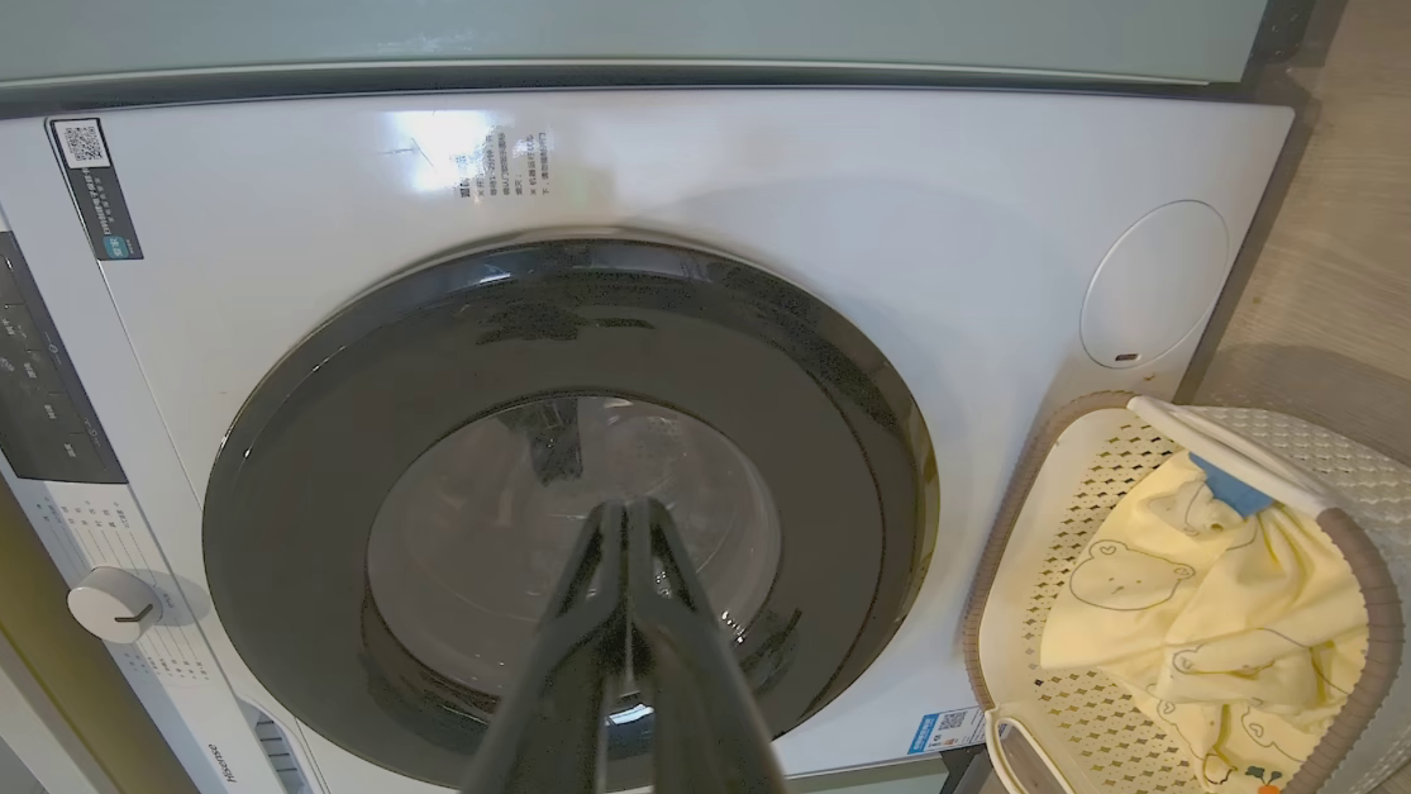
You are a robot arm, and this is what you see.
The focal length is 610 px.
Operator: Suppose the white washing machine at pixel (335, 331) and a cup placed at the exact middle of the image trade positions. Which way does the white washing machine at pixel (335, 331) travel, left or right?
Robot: right
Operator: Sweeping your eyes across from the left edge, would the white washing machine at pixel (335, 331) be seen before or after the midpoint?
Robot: before
